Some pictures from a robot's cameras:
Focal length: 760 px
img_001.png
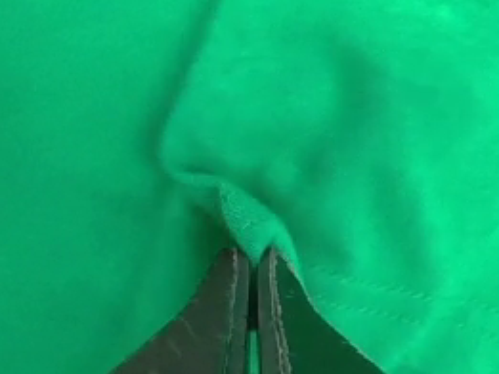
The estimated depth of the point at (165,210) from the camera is 15.4 cm.
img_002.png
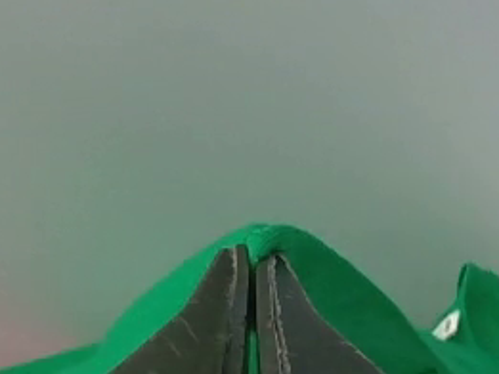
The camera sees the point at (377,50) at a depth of 46.6 cm.
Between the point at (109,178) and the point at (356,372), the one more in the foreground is the point at (356,372).
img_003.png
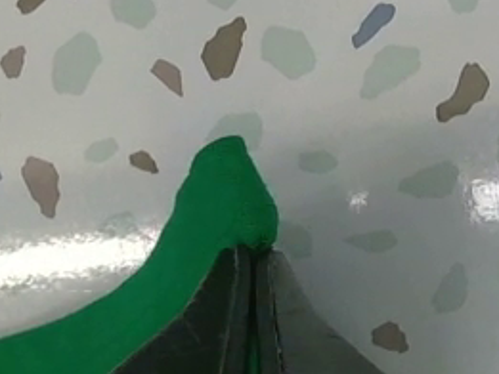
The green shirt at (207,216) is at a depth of 22.5 cm.
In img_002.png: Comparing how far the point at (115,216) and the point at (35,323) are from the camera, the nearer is the point at (115,216).
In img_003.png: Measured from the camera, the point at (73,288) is 24.4 cm away.
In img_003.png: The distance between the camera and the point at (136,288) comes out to 23.7 cm.
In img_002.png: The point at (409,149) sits 51.8 cm from the camera.
